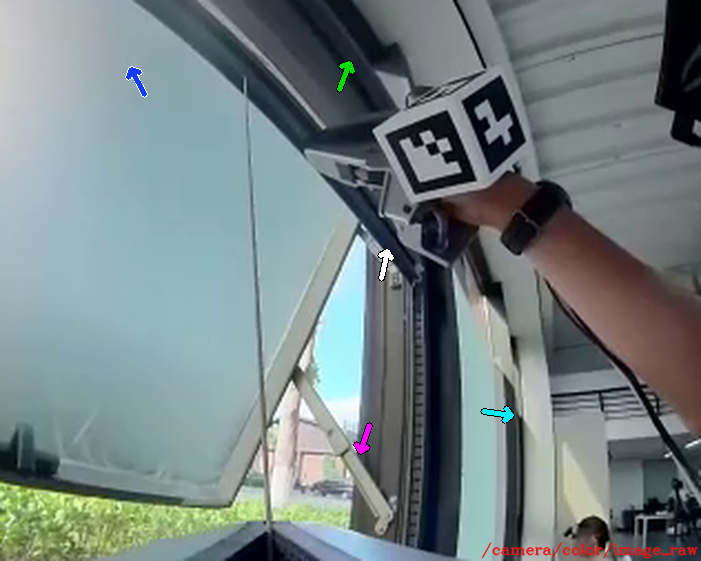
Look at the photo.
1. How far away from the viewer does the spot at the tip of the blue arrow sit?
0.385 metres
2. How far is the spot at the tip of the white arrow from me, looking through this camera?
0.542 metres
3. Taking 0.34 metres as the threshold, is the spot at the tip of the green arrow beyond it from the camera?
yes
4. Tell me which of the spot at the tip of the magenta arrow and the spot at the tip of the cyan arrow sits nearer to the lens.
the spot at the tip of the magenta arrow
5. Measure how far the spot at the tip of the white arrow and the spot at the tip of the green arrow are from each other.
0.339 metres
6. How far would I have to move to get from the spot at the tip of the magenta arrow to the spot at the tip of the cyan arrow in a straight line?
1.755 metres
